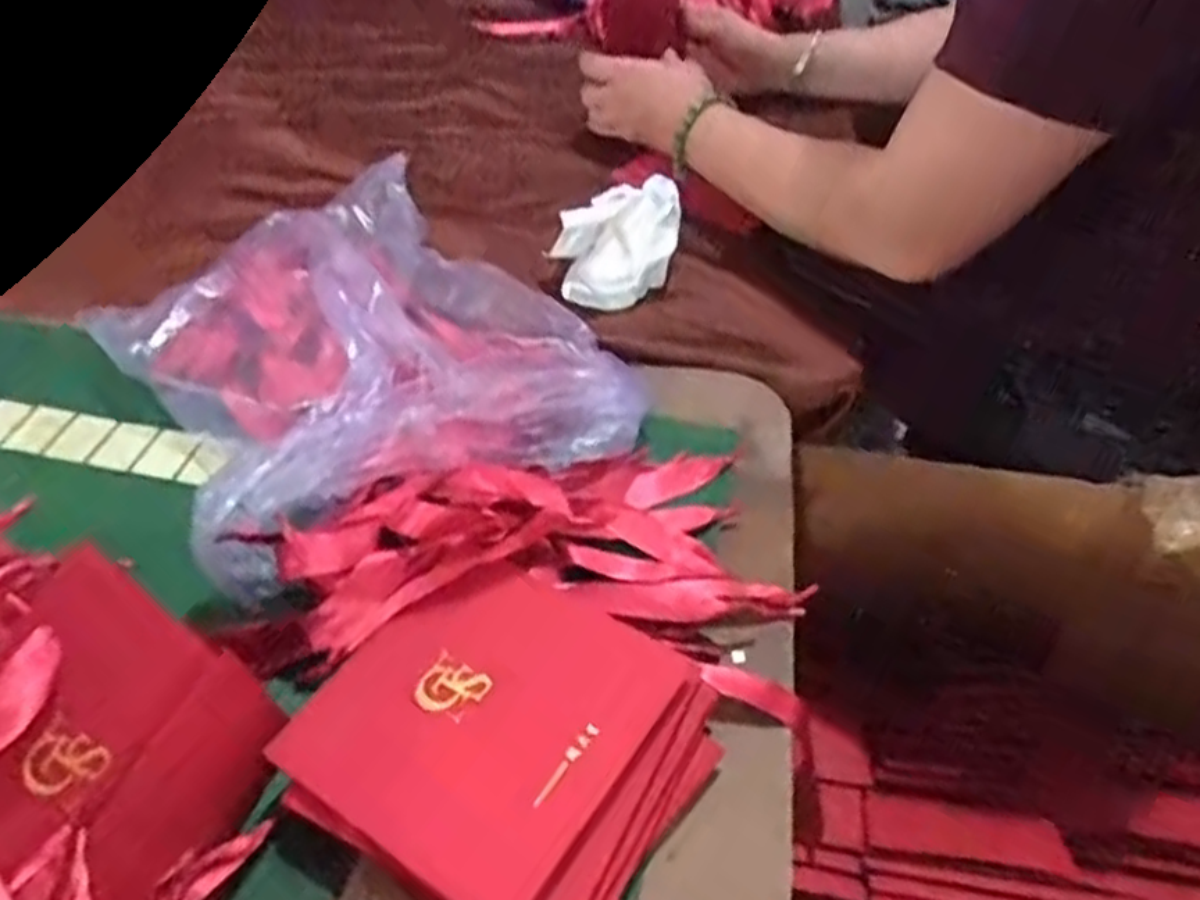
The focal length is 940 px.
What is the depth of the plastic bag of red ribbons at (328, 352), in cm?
59.9
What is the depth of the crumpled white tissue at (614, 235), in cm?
72.6
